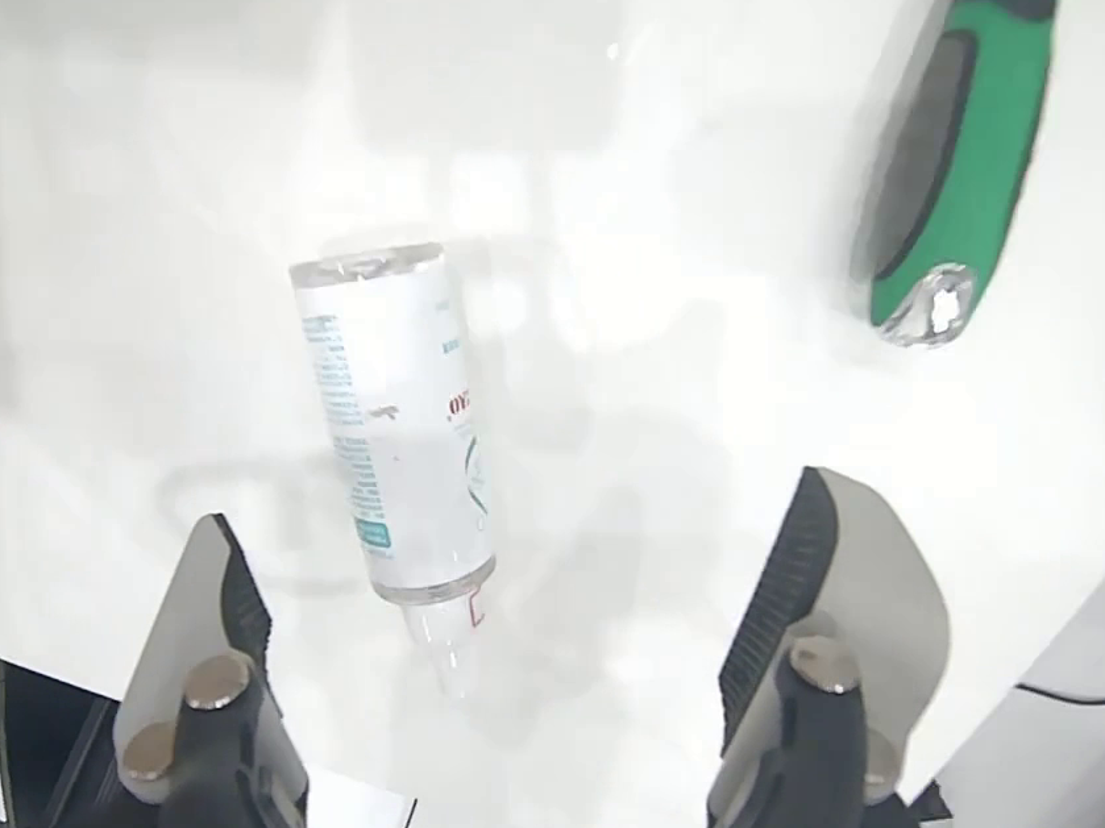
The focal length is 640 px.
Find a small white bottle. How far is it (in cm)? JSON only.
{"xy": [399, 431], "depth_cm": 16.7}
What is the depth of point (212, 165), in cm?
17.3
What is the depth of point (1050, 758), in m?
0.952
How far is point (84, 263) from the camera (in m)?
0.187
